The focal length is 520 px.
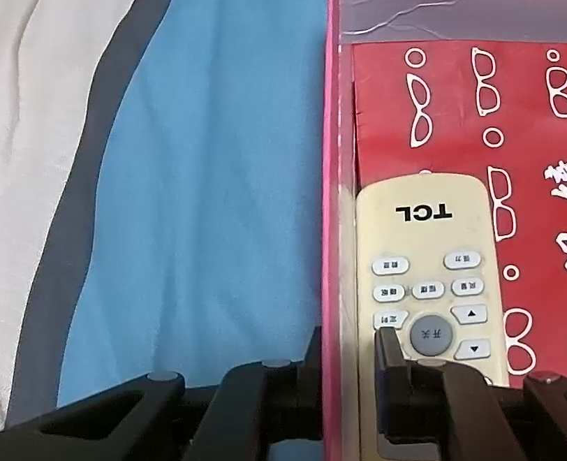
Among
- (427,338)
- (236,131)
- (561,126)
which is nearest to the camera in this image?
(427,338)

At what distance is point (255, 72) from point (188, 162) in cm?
6.5

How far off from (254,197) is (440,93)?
0.334 ft

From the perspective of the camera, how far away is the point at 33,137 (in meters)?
0.294

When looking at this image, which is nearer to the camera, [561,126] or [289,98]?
[561,126]

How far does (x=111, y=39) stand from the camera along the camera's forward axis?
0.320 metres

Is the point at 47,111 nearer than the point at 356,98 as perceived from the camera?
No

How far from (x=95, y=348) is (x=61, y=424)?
0.546ft

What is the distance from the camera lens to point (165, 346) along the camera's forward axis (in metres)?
0.225

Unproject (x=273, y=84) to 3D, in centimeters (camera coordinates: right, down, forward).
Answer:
(-0.6, -7.9, 27.8)

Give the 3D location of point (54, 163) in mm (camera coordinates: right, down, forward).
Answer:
(-133, -37, 282)

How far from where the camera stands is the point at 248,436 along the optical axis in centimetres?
7.4

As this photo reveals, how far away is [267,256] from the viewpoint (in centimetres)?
23.6

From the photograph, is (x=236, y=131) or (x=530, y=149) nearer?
(x=530, y=149)

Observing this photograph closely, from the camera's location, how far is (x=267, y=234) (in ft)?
0.788

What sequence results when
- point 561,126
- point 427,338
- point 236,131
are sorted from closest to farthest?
point 427,338
point 561,126
point 236,131

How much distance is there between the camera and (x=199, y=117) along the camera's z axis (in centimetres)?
27.7

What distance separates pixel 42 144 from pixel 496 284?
0.847 feet

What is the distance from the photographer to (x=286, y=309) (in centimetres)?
22.3

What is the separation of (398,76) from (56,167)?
7.62 inches

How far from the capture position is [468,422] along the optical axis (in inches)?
2.88

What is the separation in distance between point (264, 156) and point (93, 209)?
0.094m

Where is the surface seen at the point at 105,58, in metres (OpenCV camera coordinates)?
(-0.116, -0.108, 0.312)
